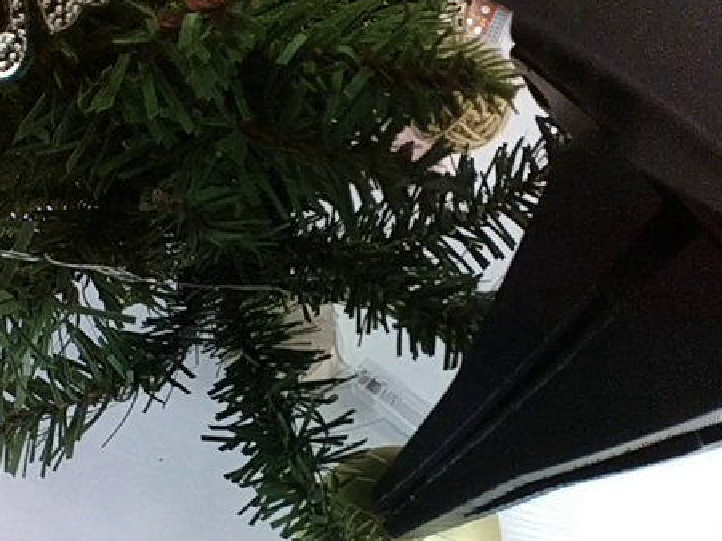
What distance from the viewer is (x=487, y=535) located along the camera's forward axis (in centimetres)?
12.4

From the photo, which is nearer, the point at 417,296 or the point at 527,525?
the point at 417,296

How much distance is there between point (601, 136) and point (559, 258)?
1.9 centimetres

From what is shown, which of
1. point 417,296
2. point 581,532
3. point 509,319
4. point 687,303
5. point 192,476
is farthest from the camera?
point 192,476

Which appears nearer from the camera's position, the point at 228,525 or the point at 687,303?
the point at 687,303

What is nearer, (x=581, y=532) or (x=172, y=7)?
(x=172, y=7)

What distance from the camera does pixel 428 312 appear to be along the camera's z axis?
0.467 feet

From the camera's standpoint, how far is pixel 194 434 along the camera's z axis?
1.105ft

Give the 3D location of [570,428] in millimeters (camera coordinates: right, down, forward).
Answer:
(30, 22, 71)

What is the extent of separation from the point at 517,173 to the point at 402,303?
0.048m

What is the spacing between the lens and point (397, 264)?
0.484 feet

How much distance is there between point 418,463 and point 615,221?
0.053 metres

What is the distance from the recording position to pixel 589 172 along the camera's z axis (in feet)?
0.238

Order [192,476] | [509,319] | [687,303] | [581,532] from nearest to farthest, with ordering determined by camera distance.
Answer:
[687,303] → [509,319] → [581,532] → [192,476]

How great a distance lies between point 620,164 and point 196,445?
1.074ft

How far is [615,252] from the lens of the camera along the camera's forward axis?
0.068 meters

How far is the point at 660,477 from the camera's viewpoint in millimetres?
298

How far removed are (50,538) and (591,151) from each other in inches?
15.66

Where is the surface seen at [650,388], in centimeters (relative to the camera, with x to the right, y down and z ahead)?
(3.7, 1.5, 6.2)

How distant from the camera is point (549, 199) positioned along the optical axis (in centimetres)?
7.8

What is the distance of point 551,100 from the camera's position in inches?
3.23

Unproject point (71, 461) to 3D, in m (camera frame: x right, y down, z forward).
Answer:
(-0.205, 0.134, 0.332)

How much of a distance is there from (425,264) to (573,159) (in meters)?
0.075
